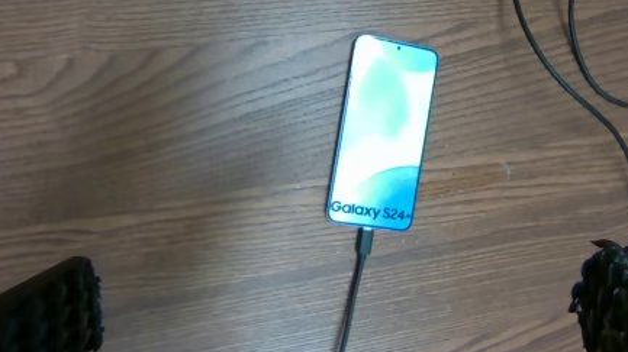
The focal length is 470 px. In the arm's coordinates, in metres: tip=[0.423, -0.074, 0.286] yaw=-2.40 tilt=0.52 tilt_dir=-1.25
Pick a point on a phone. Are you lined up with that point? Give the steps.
Phone: pixel (393, 65)
Where the gripper would land: (242, 162)
Gap right in the image ≈ 0.123 m
Gap up in the image ≈ 0.081 m
Image right, in the arm's axes = (cos(yaw), sin(yaw)) = (cos(-2.40), sin(-2.40)) = (-0.737, -0.675)
Image up, in the arm's axes = (-sin(yaw), cos(yaw)) = (0.675, -0.737)
Move = gap right · image right + gap up · image up = 0.123 · (-0.737, -0.675) + 0.081 · (0.675, -0.737) = (-0.036, -0.143) m
New position = tip + move = (0.423, -0.074) + (-0.036, -0.143) = (0.387, -0.217) m
Distance to move = √((-0.036)² + (-0.143)²) = 0.147 m
Lined up (within 0.02 m)? 0.147 ≥ 0.02, so no
